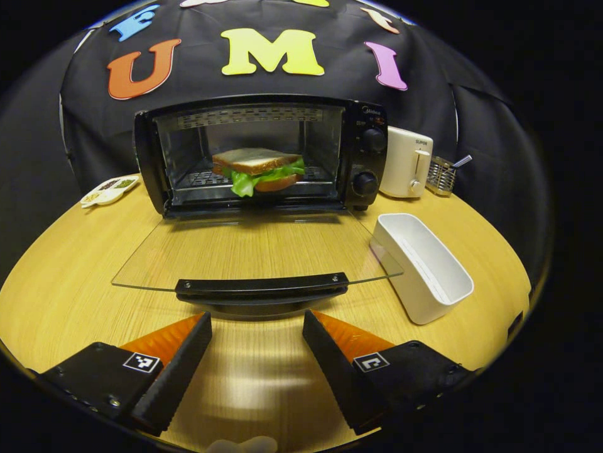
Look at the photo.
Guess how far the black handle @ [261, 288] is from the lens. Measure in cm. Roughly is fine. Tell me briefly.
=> In camera coordinates, the black handle @ [261, 288] has a depth of 14 cm.
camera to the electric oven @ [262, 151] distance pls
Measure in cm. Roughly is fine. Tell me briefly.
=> The distance between the lens and the electric oven @ [262, 151] is 28 cm.
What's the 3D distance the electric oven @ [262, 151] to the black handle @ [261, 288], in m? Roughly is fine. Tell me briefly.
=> The real-world distance between the electric oven @ [262, 151] and the black handle @ [261, 288] is approximately 0.23 m.
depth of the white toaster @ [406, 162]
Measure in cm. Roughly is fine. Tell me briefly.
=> Along the camera's viewing axis, the white toaster @ [406, 162] is 31 cm out.
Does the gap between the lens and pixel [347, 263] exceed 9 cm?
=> yes
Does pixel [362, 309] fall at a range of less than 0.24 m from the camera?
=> yes
